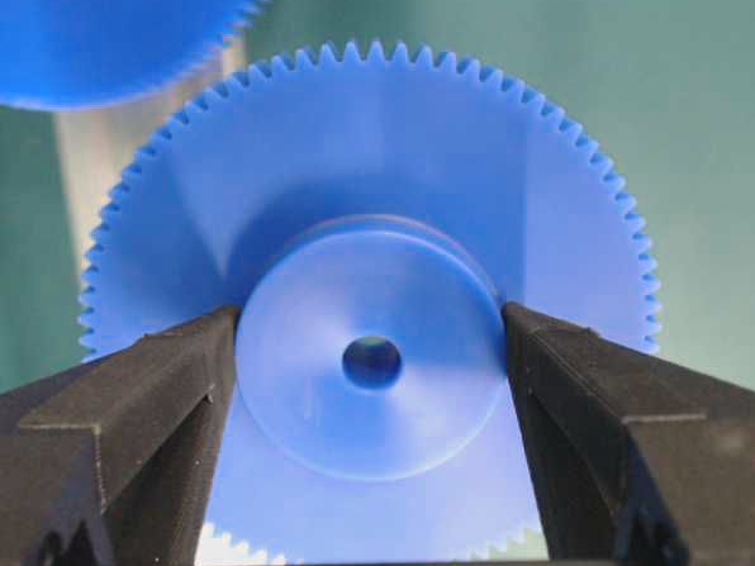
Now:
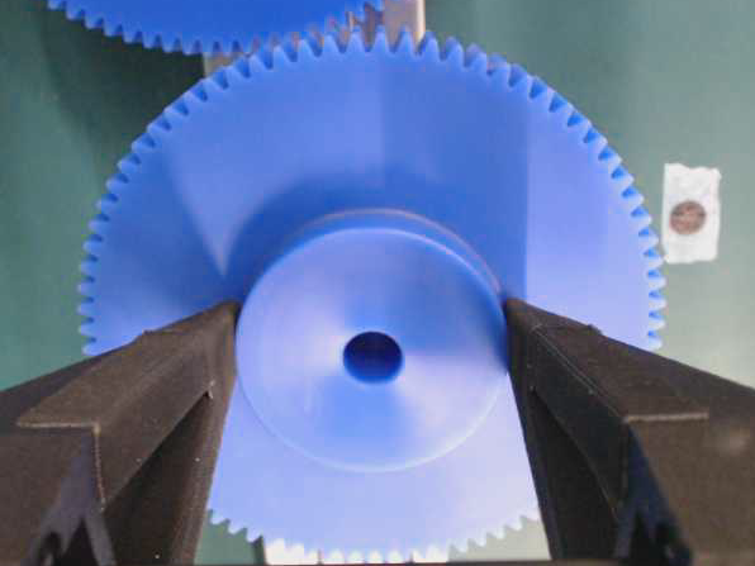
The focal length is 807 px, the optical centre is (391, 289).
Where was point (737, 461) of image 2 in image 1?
on the gripper
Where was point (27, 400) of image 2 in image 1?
on the gripper
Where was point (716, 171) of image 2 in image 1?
hidden
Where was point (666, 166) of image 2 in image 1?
hidden
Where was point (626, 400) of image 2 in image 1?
on the gripper
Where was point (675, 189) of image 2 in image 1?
hidden
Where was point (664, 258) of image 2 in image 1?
hidden
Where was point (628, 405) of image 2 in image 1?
on the gripper
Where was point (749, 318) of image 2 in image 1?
hidden
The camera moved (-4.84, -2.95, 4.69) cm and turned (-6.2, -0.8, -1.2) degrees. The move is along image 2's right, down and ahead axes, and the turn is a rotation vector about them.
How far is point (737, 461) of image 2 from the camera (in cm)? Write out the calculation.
Same point in image 1: it moves with the camera, so can't triangulate
Depth ≈ 8.8 cm
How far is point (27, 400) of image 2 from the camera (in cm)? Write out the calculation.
Same point in image 1: it moves with the camera, so can't triangulate
Depth ≈ 10.8 cm
